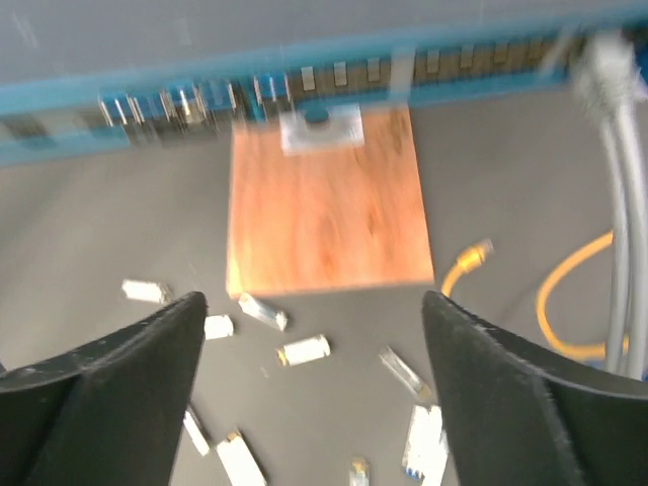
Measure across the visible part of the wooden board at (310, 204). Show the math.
Real size: about 22.0 cm
Endpoints: (229, 213), (420, 194)
Apparent size = sqrt((420 - 229)^2 + (213 - 194)^2) = 192 px
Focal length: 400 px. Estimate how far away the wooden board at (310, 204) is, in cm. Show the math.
Depth = focal length * real size / apparent size = 400 * 22.0 / 192 = 45.8 cm
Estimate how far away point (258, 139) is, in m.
0.495
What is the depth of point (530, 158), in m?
0.447
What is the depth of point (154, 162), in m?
0.520
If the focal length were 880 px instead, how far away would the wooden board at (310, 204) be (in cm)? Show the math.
Depth = focal length * real size / apparent size = 880 * 22.0 / 192 = 100.8 cm
